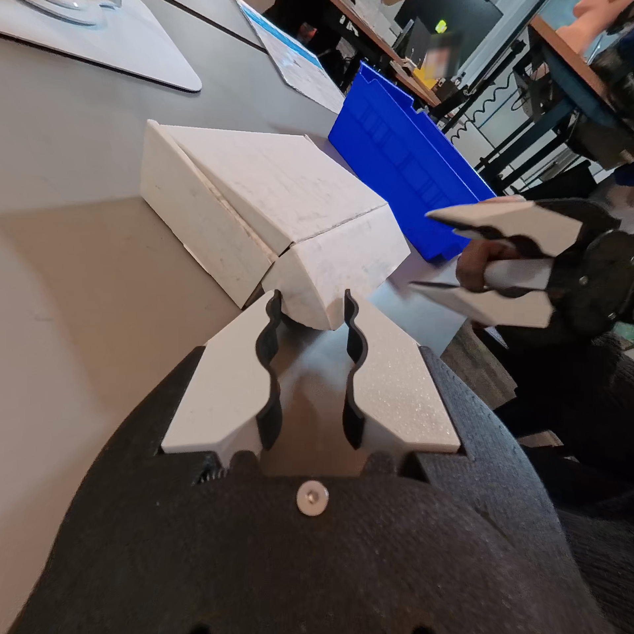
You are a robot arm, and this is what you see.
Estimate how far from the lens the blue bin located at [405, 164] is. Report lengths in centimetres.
~38.0 cm

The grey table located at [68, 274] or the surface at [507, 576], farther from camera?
the grey table located at [68, 274]

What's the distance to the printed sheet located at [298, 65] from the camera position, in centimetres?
~55.8 cm

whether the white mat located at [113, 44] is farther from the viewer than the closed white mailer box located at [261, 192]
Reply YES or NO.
YES

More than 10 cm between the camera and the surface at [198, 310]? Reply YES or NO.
YES

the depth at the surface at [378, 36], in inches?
~81.9 in

